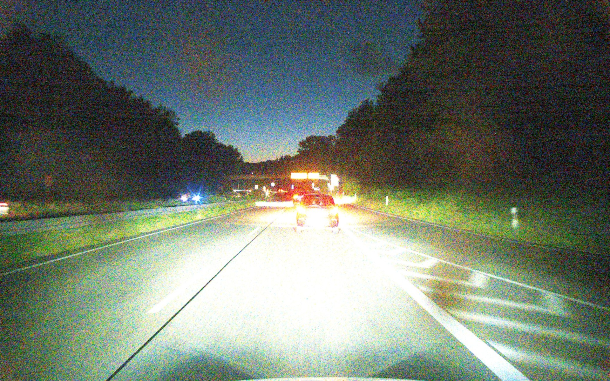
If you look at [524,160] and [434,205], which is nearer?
[524,160]

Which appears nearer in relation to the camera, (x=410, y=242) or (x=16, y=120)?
(x=410, y=242)

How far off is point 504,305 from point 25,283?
7.53 m

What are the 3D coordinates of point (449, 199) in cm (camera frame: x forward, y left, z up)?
(3448, -934, -76)

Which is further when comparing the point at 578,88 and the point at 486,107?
the point at 486,107

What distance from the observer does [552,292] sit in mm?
8274

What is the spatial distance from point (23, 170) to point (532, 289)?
51810 mm

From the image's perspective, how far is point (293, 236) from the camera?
1823cm

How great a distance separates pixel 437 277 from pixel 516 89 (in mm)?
16963

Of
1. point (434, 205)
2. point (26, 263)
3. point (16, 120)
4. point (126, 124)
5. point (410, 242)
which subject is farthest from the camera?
point (126, 124)

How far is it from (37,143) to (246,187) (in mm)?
33318

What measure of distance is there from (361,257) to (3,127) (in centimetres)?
4775

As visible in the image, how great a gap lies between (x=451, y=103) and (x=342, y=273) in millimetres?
17064

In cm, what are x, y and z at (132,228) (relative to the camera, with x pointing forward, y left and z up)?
(1827, 633, -139)

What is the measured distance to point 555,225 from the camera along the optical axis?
18.7 m

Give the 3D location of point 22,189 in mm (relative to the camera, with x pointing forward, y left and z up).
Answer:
(45481, 25459, -131)

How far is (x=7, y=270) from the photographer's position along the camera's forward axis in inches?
387

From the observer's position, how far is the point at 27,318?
6198 millimetres

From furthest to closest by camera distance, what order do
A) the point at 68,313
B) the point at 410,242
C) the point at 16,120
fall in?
the point at 16,120
the point at 410,242
the point at 68,313

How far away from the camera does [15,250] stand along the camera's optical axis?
11.3 m

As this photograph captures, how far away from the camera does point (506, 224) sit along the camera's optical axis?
19884 mm

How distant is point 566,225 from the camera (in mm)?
19027

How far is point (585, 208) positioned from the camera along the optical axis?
65.3 ft
